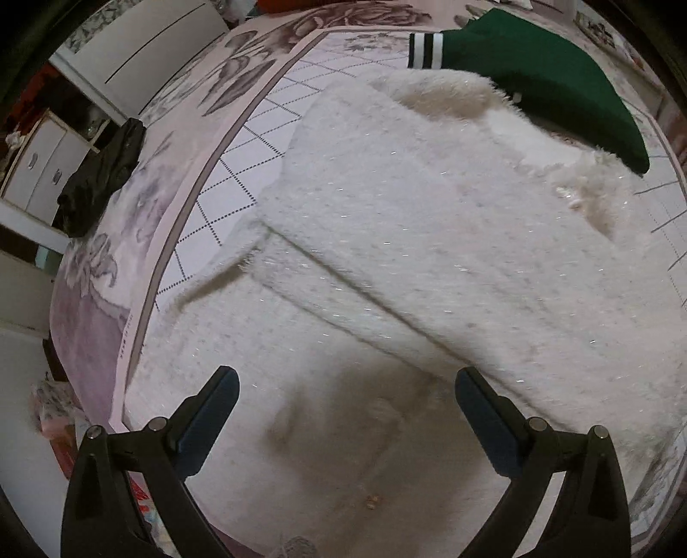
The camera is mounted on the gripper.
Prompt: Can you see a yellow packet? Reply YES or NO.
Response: NO.

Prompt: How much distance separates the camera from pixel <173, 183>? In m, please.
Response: 0.317 m.

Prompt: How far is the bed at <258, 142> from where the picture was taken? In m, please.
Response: 0.292 m.

